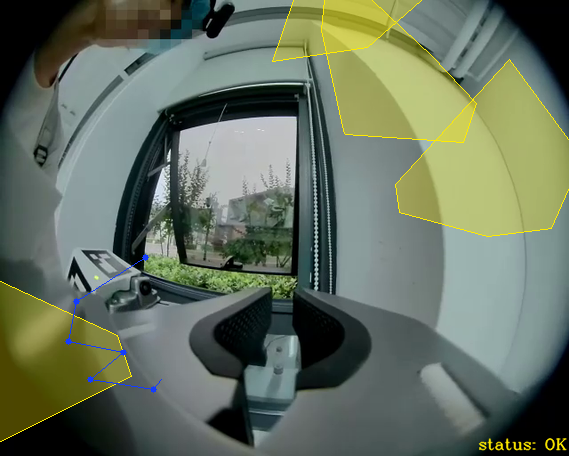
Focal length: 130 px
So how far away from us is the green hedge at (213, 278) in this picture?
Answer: about 74.5 cm
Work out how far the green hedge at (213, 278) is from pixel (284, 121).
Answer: about 94.1 cm
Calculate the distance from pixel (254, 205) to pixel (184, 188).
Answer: about 39.8 cm
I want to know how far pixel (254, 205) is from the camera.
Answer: about 59.9 cm
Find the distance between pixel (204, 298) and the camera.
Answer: about 30.4 cm
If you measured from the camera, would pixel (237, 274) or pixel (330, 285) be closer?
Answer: pixel (330, 285)
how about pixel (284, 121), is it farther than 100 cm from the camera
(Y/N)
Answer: N
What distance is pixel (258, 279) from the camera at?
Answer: about 78.1 cm
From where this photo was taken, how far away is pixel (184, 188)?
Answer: about 58.4 cm
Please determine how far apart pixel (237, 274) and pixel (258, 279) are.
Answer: about 13.1 cm
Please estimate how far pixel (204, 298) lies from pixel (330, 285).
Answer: about 32.4 cm
